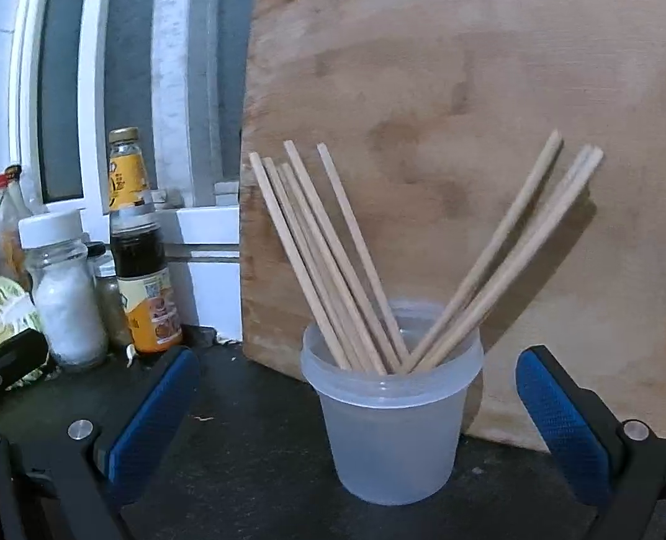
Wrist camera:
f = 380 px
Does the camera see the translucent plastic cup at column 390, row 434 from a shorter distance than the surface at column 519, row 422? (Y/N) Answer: Y.
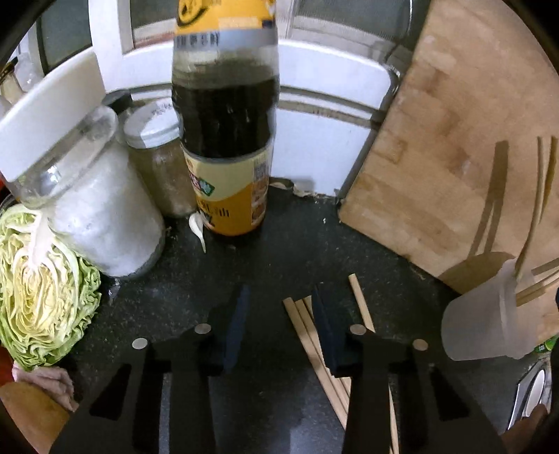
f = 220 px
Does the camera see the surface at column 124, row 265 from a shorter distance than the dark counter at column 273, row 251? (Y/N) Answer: Y.
